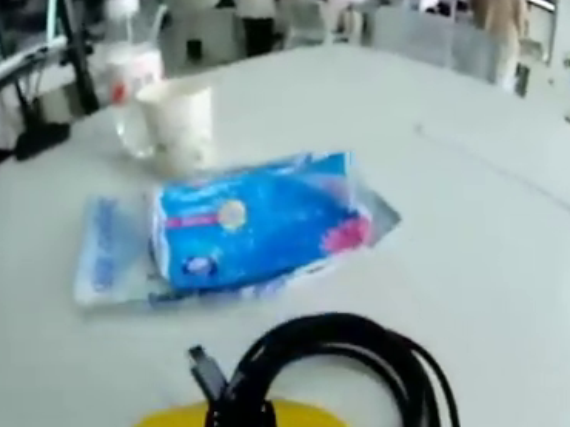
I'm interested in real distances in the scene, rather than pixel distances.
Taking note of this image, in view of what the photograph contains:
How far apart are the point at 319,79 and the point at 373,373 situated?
53.0 centimetres

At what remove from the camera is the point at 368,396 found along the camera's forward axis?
136mm

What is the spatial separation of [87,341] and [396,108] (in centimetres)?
47.2

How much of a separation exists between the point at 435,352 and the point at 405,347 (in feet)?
0.085

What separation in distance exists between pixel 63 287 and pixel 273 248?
0.145 m

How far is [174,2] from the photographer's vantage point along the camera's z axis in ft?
10.459

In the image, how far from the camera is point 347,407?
0.132 meters

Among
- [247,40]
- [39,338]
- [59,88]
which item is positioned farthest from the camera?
[247,40]

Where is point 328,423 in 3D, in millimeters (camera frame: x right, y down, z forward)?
(15, 58, 78)

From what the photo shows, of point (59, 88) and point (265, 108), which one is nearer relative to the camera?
point (265, 108)

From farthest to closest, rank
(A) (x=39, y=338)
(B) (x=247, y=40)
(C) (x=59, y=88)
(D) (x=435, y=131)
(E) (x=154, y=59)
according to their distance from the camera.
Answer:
(B) (x=247, y=40)
(C) (x=59, y=88)
(D) (x=435, y=131)
(E) (x=154, y=59)
(A) (x=39, y=338)

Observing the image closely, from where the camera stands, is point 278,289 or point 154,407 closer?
point 154,407

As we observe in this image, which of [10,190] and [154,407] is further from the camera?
[10,190]

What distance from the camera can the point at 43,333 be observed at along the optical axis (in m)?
0.151

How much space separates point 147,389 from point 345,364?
3.98 inches

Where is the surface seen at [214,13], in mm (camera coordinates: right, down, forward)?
(-684, -2333, 3199)

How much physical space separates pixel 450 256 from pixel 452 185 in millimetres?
104

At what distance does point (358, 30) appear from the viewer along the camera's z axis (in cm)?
281.8

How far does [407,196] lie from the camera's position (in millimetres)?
269

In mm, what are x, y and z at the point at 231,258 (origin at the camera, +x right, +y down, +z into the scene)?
(-30, 26, 185)

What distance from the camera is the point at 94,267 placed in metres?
0.174

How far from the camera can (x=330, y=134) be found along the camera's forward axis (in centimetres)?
36.3

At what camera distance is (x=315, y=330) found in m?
0.151
